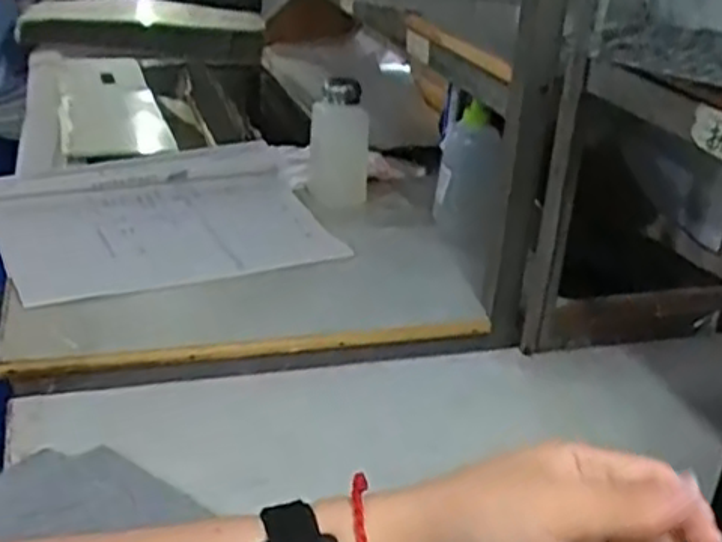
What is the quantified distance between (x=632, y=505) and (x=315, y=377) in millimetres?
320

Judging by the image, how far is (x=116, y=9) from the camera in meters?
1.117

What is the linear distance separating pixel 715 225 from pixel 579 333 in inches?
8.17

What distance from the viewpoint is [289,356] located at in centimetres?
65.0

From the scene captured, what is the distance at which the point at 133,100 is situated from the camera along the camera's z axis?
1.124 m

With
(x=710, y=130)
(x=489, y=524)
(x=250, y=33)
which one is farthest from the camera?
(x=250, y=33)

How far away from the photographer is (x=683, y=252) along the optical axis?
93.1 centimetres

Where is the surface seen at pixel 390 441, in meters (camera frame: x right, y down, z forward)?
(0.021, 0.120, 0.602)

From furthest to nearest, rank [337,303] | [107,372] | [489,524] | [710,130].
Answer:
[337,303], [107,372], [710,130], [489,524]

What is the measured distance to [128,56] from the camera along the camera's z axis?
3.933ft

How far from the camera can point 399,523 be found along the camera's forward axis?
0.354m

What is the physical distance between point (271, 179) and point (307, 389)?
387 mm

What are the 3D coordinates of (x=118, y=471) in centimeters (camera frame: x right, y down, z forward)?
(-14.3, 11.8, 50.5)

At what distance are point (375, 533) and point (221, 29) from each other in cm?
109.2

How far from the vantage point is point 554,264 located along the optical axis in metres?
0.660

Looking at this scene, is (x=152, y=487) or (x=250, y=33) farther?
(x=250, y=33)

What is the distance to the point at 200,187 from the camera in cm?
89.4

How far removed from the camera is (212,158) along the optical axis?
2.933 feet

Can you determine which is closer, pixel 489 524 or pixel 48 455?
pixel 489 524

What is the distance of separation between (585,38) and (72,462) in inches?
16.82

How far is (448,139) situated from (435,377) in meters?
0.344

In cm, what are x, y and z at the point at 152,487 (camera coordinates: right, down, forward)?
(-12.3, 12.7, 50.7)

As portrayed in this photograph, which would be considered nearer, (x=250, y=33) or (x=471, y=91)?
(x=471, y=91)
